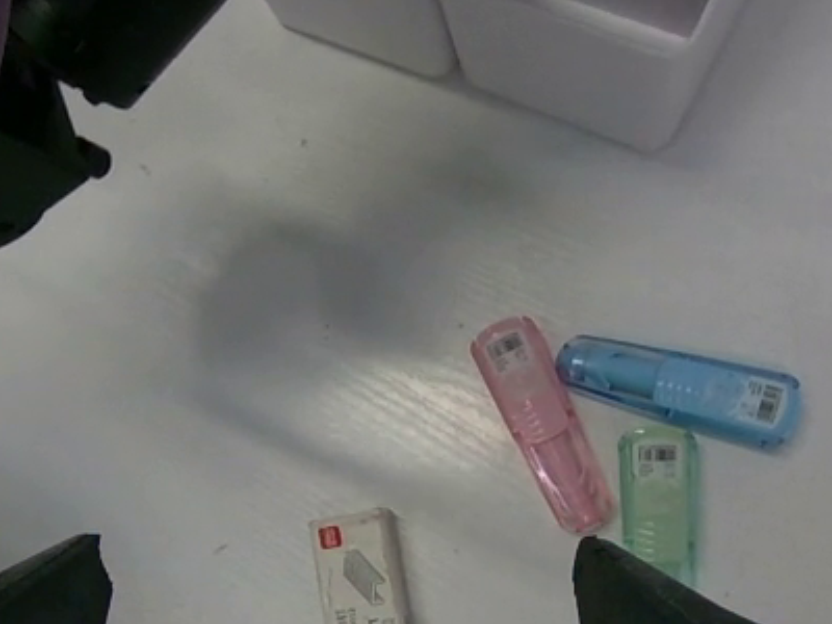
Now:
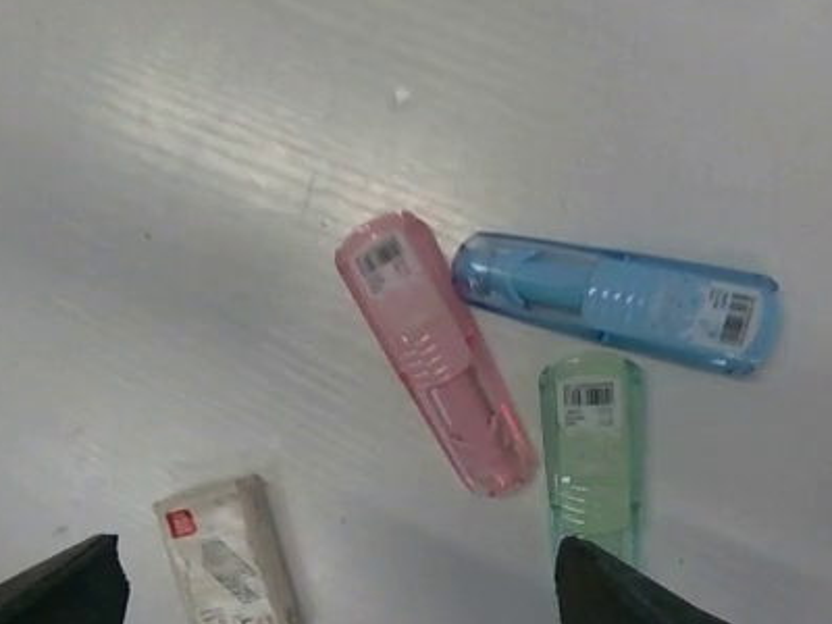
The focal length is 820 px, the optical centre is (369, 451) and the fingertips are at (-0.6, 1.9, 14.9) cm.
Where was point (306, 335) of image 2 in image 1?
[444, 403]
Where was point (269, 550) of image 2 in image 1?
[395, 567]
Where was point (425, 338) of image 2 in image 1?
[533, 405]
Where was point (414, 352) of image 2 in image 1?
[525, 416]
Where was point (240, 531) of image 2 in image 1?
[377, 546]
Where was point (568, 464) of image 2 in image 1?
[640, 507]
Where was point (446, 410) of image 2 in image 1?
[546, 462]
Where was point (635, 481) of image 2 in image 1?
[692, 525]
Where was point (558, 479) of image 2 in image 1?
[631, 520]
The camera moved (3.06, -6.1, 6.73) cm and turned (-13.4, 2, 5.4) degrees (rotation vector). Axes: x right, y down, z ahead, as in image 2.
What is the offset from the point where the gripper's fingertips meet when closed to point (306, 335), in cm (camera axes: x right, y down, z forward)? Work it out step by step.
In image 1: (444, 403)
Lens distortion: small
With the camera's turn undone = (444, 403) rotated by (13.4, -2, -5.4) degrees = (403, 199)
Shift in y = 199 - 335 = -136 px
Pixels from centre = 199 - 451 = -252 px
Depth = (focal length · move down - pixels from centre · move ahead) / shift = (820 · (-6.1) - (-252) · 6.73) / (-136) = (-5002 - (-1695.96)) / (-136) = -3306.04 / (-136) = 24.3 cm
Right of the camera = (x - centre x) · depth / focal length = (306 - 369) · 24.3 / 820 = -1.9 cm
Down from the camera = (y - centre y) · depth / focal length = (335 - 451) · 24.3 / 820 = -3.4 cm
From the fingertips = (right, down, depth) - fingertips = (-1.9, -3.4, 24.3) - (-0.6, 1.9, 14.9) = (-1.3, -5.3, 9.4) cm
If I closed now, would that point be between the fingertips? no
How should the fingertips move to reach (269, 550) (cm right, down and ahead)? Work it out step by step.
In image 1: (395, 567)
Lens distortion: small
With the camera's turn undone = (395, 567) rotated by (13.4, -2, -5.4) degrees = (368, 373)
Shift in y = 373 - 550 = -177 px
Pixels from centre = 373 - 451 = -78 px
Depth = (focal length · move down - pixels from centre · move ahead) / shift = (820 · (-6.1) - (-78) · 6.73) / (-177) = (-5002 - (-524.94)) / (-177) = -4477.06 / (-177) = 25.3 cm
Right of the camera = (x - centre x) · depth / focal length = (269 - 369) · 25.3 / 820 = -3.1 cm
Down from the camera = (y - centre y) · depth / focal length = (550 - 451) · 25.3 / 820 = 3.1 cm
From the fingertips = (right, down, depth) - fingertips = (-3.1, 3.1, 25.3) - (-0.6, 1.9, 14.9) = (-2.5, 1.2, 10.4) cm
If I closed now, would that point be between the fingertips? no
